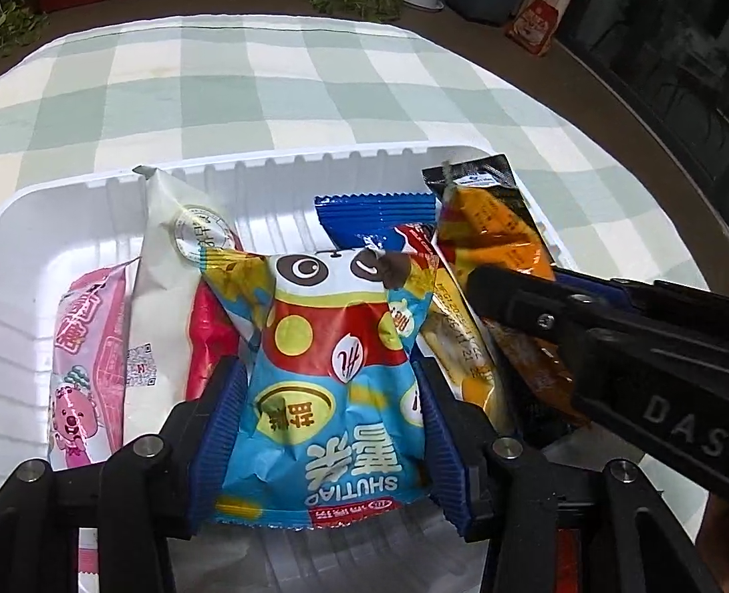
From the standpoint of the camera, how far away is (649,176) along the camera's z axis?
1421 millimetres

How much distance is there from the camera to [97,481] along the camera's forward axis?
0.06 meters

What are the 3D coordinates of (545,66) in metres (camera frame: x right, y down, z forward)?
(0.933, -1.112, 1.682)

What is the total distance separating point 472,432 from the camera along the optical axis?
0.280 ft

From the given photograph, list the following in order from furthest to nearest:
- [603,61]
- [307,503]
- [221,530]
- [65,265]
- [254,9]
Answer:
1. [603,61]
2. [254,9]
3. [65,265]
4. [221,530]
5. [307,503]

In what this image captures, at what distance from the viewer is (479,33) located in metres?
1.67

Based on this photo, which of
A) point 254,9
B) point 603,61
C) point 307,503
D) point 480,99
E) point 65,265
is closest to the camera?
point 307,503

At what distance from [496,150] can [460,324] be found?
18.8 centimetres

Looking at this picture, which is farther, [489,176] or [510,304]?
[489,176]

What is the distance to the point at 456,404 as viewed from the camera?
9.4 centimetres

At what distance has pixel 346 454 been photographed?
97 mm

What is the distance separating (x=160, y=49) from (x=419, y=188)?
222 millimetres

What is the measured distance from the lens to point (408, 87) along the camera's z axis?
296 millimetres

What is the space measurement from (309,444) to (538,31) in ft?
7.31

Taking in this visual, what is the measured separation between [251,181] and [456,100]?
207 millimetres

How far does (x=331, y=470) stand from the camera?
9.5 centimetres

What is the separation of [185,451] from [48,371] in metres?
0.11

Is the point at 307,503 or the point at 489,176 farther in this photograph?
the point at 489,176

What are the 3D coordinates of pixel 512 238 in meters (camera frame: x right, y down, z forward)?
(0.054, -0.020, 0.144)

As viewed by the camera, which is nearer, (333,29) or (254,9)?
(333,29)

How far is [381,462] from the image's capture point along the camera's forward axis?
0.10 meters

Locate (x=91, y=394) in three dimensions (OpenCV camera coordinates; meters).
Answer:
(-0.084, 0.033, 0.106)

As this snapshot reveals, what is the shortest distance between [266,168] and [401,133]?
0.12 metres
